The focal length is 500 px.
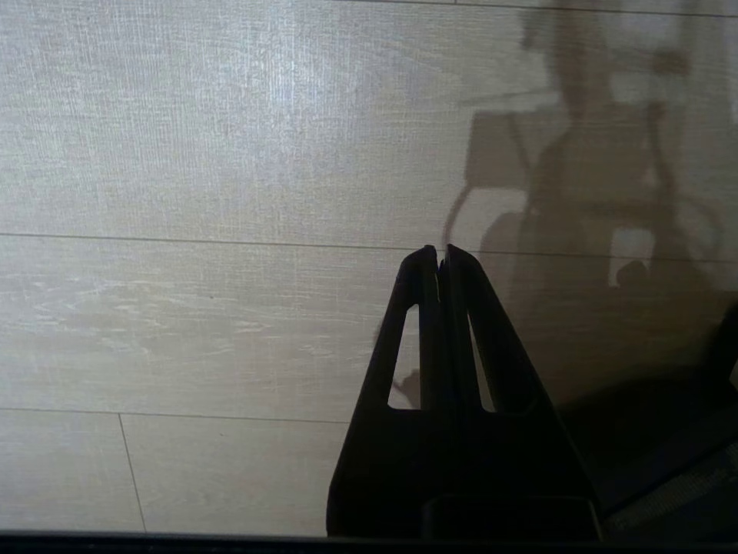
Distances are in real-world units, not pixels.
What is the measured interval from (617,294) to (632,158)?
12.3 centimetres

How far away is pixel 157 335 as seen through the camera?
49.3 centimetres

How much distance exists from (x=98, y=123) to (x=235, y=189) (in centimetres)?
11.8

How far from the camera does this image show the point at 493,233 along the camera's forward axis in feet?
1.419

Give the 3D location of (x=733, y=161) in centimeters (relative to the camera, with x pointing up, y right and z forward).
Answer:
(9.4, 30.0, 39.5)

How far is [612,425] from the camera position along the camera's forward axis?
45.6 centimetres

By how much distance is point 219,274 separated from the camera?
46.3cm

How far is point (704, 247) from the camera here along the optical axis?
1.393 feet

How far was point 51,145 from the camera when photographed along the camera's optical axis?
427 millimetres

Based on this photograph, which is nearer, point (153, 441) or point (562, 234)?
point (562, 234)

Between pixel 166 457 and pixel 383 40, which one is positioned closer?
pixel 383 40

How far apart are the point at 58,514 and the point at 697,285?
74.1cm

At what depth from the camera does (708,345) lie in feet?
1.510

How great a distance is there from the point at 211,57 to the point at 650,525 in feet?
1.433

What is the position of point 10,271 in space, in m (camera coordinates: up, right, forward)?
(0.005, -0.328, 0.477)

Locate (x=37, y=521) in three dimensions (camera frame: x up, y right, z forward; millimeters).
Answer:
(-291, -393, 612)

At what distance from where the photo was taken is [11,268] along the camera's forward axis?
476 millimetres

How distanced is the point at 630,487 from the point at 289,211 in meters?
0.326

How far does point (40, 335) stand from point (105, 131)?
0.721 ft

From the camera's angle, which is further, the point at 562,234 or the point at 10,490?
the point at 10,490

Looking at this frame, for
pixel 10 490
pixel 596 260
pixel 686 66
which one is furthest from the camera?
pixel 10 490

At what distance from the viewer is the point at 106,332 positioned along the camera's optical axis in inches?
19.54

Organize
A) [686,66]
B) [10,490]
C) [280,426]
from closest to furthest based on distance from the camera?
1. [686,66]
2. [280,426]
3. [10,490]
